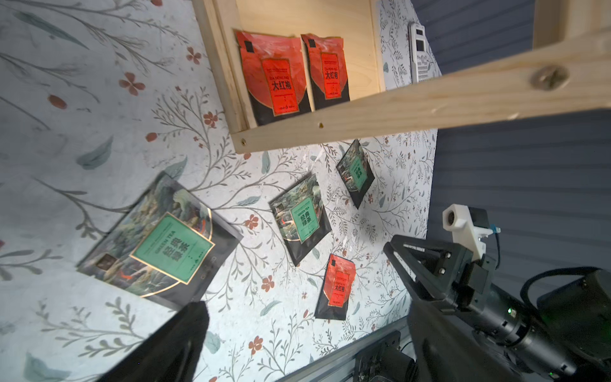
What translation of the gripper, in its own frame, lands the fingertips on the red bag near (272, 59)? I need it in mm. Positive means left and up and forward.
[32, 101, 180]
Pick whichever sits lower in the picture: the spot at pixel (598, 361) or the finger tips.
the spot at pixel (598, 361)
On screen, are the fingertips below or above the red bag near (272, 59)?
below
